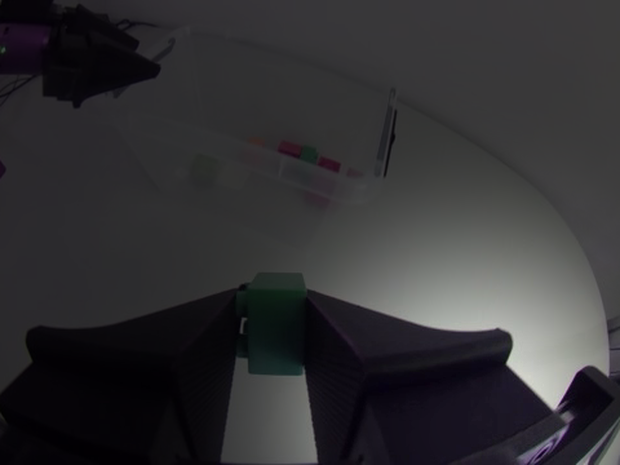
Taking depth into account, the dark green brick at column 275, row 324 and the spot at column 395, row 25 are fifty-four centimetres apart.
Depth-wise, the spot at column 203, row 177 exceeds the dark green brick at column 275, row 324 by thirty centimetres.
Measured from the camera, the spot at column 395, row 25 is forty-two centimetres away.
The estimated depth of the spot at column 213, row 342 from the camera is six centimetres.
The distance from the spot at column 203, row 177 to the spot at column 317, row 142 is seventeen centimetres.
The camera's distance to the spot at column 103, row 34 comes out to eighteen centimetres.
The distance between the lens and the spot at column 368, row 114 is thirty-three centimetres.
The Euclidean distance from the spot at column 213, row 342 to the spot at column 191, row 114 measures forty-one centimetres.
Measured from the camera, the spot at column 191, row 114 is thirty-eight centimetres away.
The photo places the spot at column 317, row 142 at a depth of thirty-nine centimetres.
